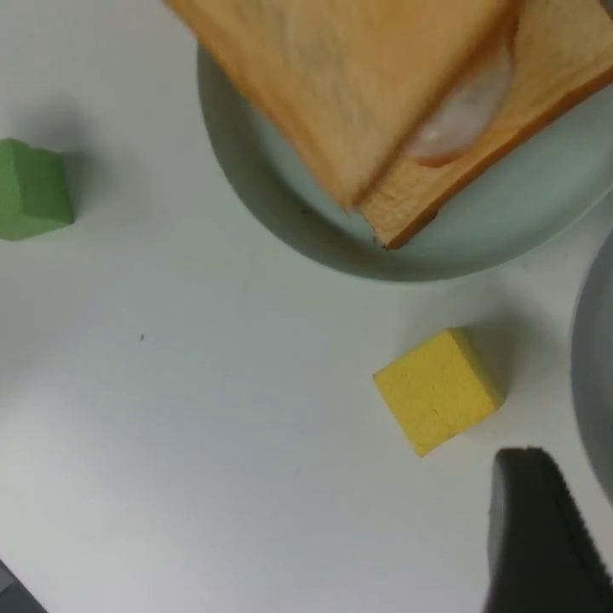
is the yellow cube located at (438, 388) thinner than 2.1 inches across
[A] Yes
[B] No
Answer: A
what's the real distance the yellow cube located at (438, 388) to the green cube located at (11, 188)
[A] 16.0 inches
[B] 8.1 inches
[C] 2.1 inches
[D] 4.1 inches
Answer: B
